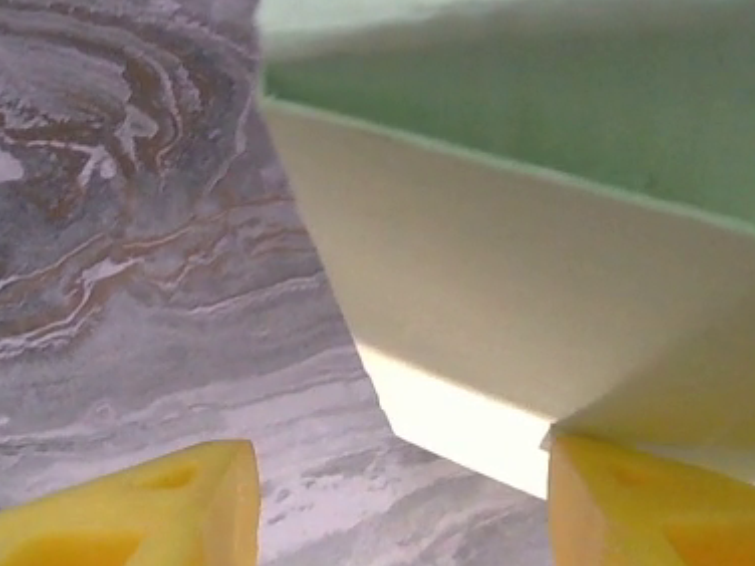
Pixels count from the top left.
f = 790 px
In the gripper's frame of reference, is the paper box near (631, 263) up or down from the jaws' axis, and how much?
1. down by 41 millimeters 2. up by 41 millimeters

2

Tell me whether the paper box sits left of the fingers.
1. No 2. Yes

1

